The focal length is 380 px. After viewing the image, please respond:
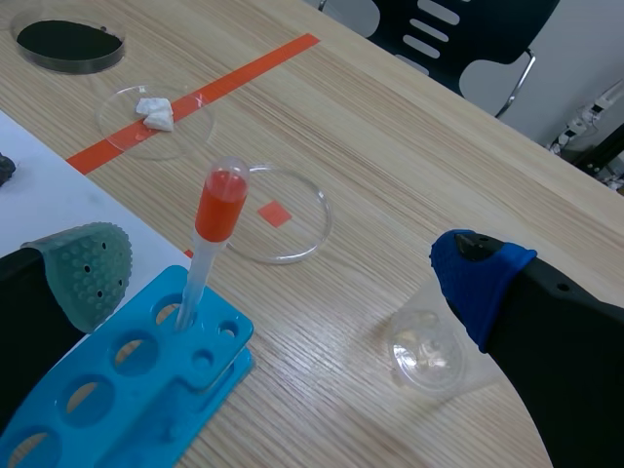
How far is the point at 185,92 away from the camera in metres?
0.351

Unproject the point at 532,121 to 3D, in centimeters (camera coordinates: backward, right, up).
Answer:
(-154.8, 88.0, 45.3)

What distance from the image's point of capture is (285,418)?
0.720 ft

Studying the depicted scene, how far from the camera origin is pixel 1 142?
0.889ft

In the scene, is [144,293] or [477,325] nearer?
[477,325]

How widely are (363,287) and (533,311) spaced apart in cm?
20.5

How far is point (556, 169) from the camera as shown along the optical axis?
43.5cm

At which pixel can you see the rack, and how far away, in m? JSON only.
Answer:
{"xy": [136, 395], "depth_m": 0.144}

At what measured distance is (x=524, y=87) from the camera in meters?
1.422

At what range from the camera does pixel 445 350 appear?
8.94 inches

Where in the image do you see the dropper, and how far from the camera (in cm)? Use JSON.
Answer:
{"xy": [202, 255], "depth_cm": 12.7}

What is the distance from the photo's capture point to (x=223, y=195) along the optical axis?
0.342 ft

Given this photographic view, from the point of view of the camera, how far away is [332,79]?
421mm

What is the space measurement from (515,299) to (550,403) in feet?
0.071

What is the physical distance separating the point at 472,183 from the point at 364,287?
0.179 m

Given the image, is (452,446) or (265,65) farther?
(265,65)

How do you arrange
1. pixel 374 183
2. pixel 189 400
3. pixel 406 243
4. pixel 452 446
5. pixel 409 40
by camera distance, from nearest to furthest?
pixel 189 400 → pixel 452 446 → pixel 406 243 → pixel 374 183 → pixel 409 40

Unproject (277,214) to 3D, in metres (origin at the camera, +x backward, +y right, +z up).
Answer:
(-0.300, -0.032, 0.014)

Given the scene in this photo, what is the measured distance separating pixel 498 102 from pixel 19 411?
5.377ft
